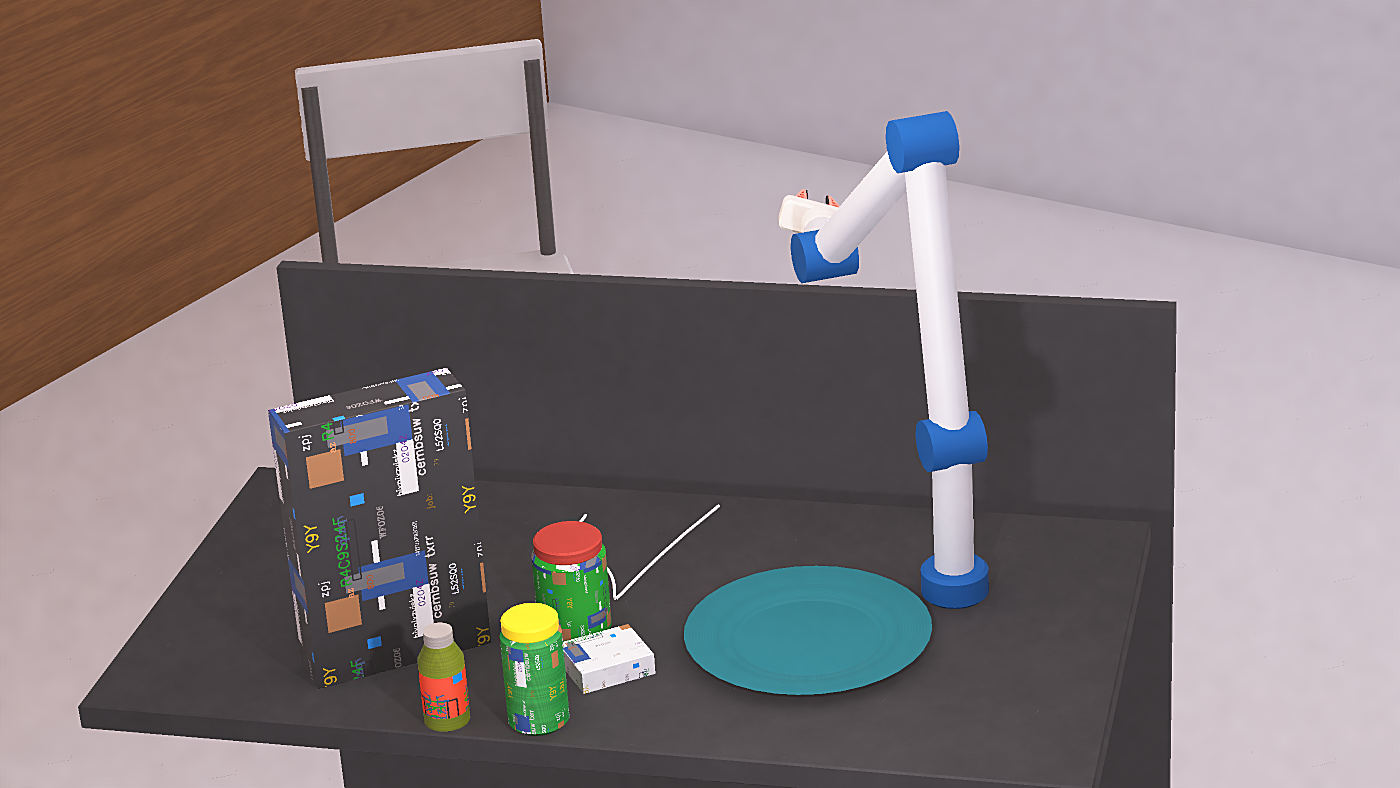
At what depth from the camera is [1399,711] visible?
480.5cm

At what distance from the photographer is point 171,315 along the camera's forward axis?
6.39 metres

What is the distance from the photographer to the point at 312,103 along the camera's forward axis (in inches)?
205.23

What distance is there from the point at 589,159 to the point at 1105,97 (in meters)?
1.23

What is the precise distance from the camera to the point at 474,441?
3.81m

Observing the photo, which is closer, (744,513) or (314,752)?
(744,513)

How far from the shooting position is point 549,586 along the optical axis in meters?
3.27

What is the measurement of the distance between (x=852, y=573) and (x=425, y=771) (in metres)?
0.92

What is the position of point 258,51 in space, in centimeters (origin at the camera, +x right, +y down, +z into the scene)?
(-92.2, -71.5, 645.0)

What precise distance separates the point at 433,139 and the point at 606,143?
1.82m

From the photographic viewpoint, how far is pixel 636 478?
378.4cm

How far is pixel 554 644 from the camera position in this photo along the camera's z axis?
3104 millimetres

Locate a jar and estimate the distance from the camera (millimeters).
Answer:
(534, 669), 3104 millimeters

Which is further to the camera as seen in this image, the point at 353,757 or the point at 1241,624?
the point at 1241,624

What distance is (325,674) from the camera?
3.25 metres

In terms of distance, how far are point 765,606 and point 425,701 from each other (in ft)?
1.33

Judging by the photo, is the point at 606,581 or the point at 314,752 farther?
the point at 314,752

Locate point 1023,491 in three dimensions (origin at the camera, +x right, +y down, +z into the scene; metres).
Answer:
(0.384, 0.116, 3.668)
